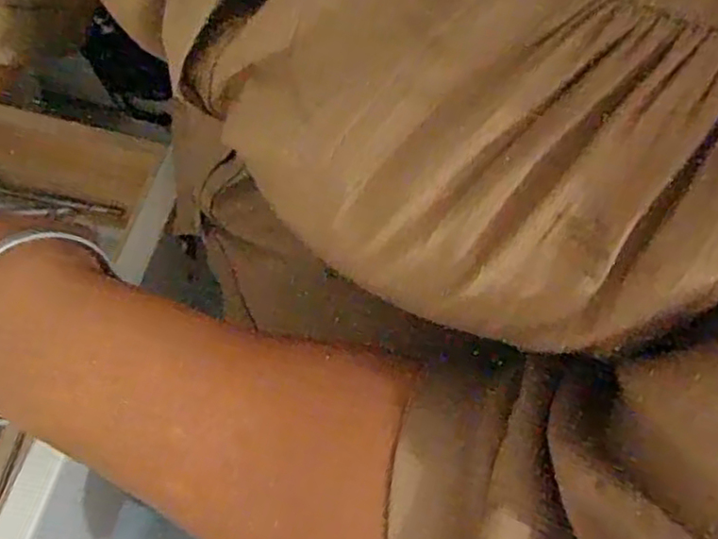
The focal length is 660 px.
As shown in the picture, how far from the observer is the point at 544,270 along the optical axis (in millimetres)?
123

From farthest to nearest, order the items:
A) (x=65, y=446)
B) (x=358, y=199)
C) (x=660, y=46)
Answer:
(x=65, y=446), (x=358, y=199), (x=660, y=46)

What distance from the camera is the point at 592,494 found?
138 mm

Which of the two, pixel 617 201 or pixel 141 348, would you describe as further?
pixel 141 348

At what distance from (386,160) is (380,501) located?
8.1 centimetres

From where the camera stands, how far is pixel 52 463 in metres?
0.286

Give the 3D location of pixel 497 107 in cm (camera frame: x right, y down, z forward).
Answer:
(2.3, -2.7, 11.1)

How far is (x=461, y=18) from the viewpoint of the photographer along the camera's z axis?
112 millimetres

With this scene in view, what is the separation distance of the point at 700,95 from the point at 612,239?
2.6 cm

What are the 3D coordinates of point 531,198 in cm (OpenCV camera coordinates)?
(2.9, -1.2, 11.6)

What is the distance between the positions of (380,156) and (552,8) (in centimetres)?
4.1

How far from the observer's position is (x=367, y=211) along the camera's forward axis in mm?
140

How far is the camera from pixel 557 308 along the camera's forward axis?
0.423ft

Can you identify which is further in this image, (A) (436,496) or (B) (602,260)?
(A) (436,496)

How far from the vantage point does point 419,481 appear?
0.517ft

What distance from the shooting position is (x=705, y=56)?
0.092 metres

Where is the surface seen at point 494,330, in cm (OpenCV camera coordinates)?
(3.0, 1.4, 15.2)

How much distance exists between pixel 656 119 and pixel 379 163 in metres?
0.050

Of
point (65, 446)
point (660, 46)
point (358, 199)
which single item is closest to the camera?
point (660, 46)

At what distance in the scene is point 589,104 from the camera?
103mm

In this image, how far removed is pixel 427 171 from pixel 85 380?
4.45 inches
